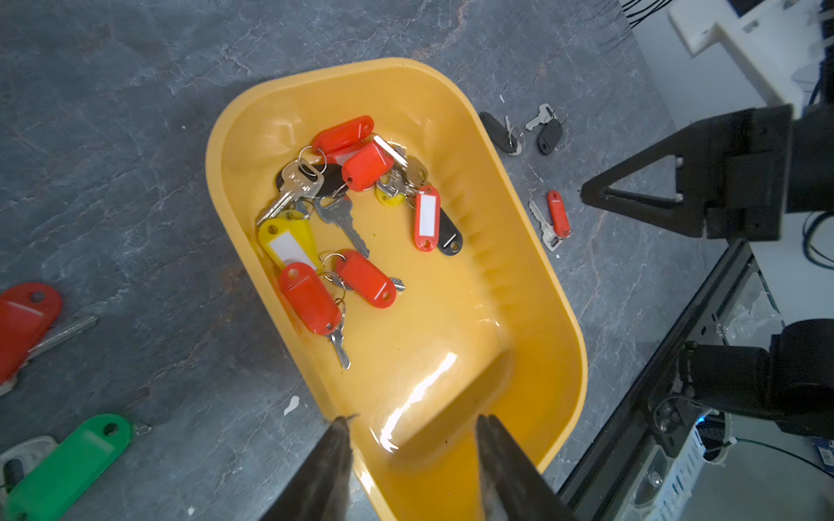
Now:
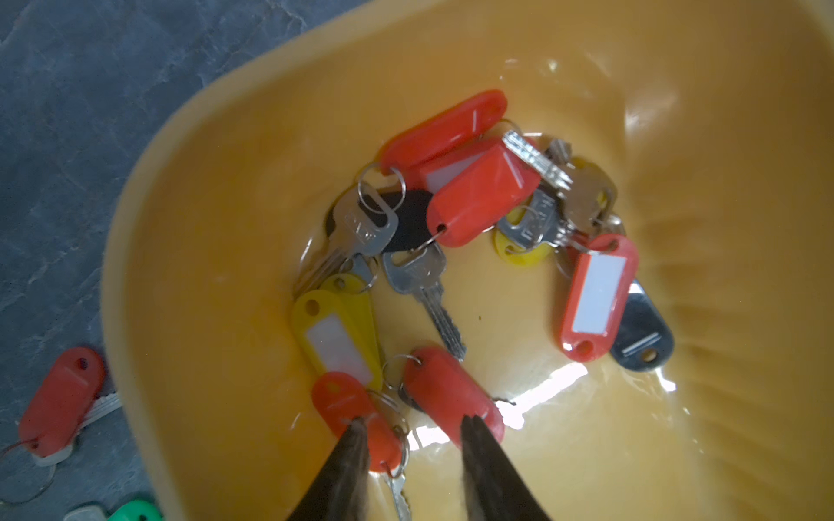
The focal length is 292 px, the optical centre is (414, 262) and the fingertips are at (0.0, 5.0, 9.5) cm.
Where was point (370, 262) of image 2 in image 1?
[306, 205]
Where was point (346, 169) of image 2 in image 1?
[292, 150]
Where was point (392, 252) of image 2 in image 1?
[320, 197]
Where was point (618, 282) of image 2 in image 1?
[435, 208]
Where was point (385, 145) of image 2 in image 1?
[315, 136]
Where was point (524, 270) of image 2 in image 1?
[393, 208]
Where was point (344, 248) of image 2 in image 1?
[292, 194]
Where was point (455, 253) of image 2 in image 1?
[356, 199]
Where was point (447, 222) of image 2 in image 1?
[352, 176]
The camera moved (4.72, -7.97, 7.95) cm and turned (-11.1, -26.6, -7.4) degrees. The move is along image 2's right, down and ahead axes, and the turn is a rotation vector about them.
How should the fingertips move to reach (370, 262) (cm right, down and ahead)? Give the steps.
In image 1: (306, 205)
Lens distortion: small
Corrected for the turn = (306, 205) rotated by (11.1, 26.6, 7.4) degrees = (456, 142)
Parallax in y = 142 − 262 = -120 px
Pixels from centre = 142 − 262 = -120 px
Depth = (focal length × move down − pixels from centre × move ahead) / parallax = (292 × (-7.97) − (-120) × 7.95) / (-120) = (-2327.24 − (-954)) / (-120) = -1373.24 / (-120) = 11.4 cm
Right of the camera = (x − centre x) × depth / focal length = (370 − 414) × 11.4 / 292 = -1.7 cm
Down from the camera = (y − centre y) × depth / focal length = (262 − 262) × 11.4 / 292 = 0.0 cm
From the fingertips = (right, down, depth) − fingertips = (-1.7, 0.0, 11.4) − (0.0, 5.0, 9.5) = (-1.7, -5.0, 1.9) cm
If I closed now, would that point be between the fingertips? no
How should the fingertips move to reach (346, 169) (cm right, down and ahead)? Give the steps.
In image 1: (292, 150)
Lens distortion: small
Corrected for the turn = (292, 150) rotated by (11.1, 26.6, 7.4) degrees = (449, 82)
Parallax in x = 449 − 346 = 103 px
Pixels from centre = 449 − 414 = 35 px
Depth = (focal length × move right − pixels from centre × move ahead) / parallax = (292 × 4.72 − 35 × 7.95) / 103 = (1378.24 − 278.25) / 103 = 1099.99 / 103 = 10.7 cm
Right of the camera ≈ -2.5 cm
Down from the camera ≈ -3.2 cm
From the fingertips = (right, down, depth) − fingertips = (-2.5, -3.2, 10.7) − (0.0, 5.0, 9.5) = (-2.5, -8.2, 1.2) cm
If I closed now, would that point be between the fingertips? no
